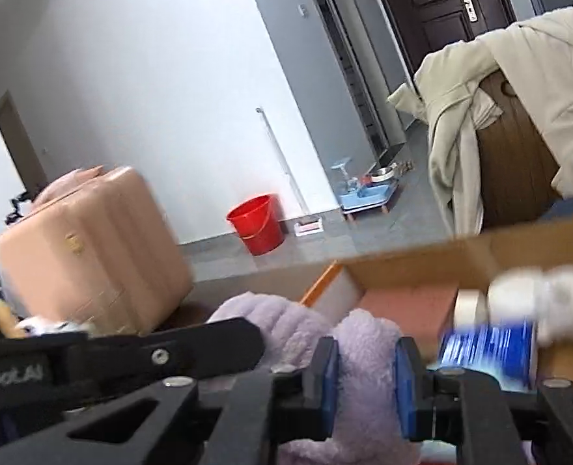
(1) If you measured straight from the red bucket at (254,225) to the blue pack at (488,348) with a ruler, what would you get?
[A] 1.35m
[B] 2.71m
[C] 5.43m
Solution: B
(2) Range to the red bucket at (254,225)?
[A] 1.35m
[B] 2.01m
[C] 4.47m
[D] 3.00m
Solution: D
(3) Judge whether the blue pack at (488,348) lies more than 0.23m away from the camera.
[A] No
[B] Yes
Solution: B
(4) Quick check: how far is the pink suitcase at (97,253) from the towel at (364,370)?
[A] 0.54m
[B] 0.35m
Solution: A
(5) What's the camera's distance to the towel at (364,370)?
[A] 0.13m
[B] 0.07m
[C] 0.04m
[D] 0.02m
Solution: A
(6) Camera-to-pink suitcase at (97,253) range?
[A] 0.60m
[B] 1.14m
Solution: A
